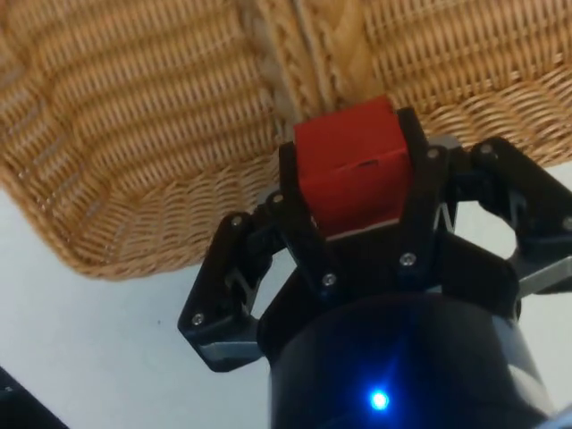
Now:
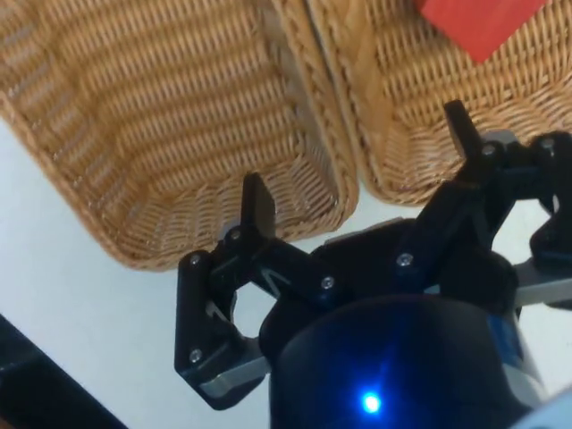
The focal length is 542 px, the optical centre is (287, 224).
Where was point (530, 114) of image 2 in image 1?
[541, 98]
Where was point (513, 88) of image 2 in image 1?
[522, 69]
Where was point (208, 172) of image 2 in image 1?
[177, 167]
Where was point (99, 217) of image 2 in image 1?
[49, 216]
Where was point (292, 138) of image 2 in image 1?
[271, 128]
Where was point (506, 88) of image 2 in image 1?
[514, 68]
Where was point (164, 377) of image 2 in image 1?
[139, 404]
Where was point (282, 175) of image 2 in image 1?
[260, 171]
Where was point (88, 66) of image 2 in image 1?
[37, 43]
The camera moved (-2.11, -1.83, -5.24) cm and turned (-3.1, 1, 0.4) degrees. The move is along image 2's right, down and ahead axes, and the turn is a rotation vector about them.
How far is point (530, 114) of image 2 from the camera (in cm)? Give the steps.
Same point in image 1: (541, 98)
Lens distortion: small
Without the rotation = (541, 98) rotated by (3.1, -1, -0.4) degrees = (532, 66)
Shift in y = 66 - 114 = -48 px
Pixels from centre = 66 - 224 = -158 px
Depth = (focal length * move down - pixels from centre * move ahead) / shift = (542 * (-1.83) - (-158) * (-5.24)) / (-48) = (-991.86 - 827.92) / (-48) = -1819.78 / (-48) = 37.9 cm
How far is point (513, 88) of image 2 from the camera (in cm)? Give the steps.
Same point in image 1: (522, 69)
Lens distortion: small
Without the rotation = (522, 69) rotated by (3.1, -1, -0.4) degrees = (514, 36)
Shift in y = 36 - 88 = -52 px
Pixels from centre = 36 - 224 = -188 px
Depth = (focal length * move down - pixels from centre * move ahead) / shift = (542 * (-1.83) - (-188) * (-5.24)) / (-52) = (-991.86 - 985.12) / (-52) = -1976.98 / (-52) = 38.0 cm
